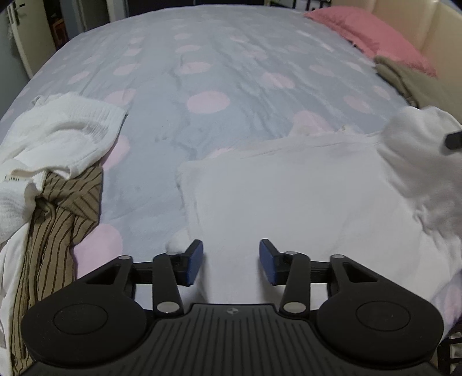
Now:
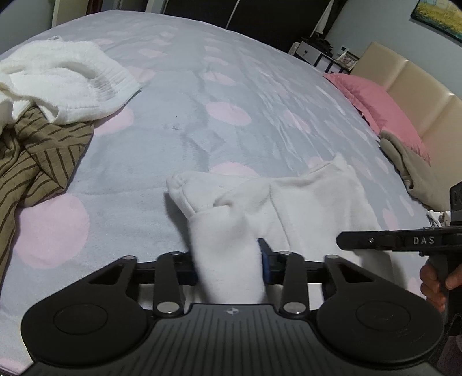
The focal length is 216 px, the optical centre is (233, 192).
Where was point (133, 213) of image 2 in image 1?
[149, 220]
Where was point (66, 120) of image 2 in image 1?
[78, 172]
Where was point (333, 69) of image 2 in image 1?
[313, 4]
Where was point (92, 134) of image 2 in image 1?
[102, 171]
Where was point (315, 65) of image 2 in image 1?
[293, 7]
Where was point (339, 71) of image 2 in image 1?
[320, 6]
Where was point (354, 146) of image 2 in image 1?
[346, 83]
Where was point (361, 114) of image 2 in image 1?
[352, 43]
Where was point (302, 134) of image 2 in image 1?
[284, 93]
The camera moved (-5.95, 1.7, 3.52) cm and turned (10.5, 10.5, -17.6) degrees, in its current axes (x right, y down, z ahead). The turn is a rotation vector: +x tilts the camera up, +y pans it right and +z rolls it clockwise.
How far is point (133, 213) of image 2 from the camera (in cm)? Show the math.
In image 1: (149, 220)
Lens distortion: too large to triangulate
Estimated depth ≈ 16.0 cm
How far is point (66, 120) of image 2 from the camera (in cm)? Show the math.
In image 1: (78, 172)
Lens distortion: too large to triangulate
Estimated depth ≈ 15.2 cm
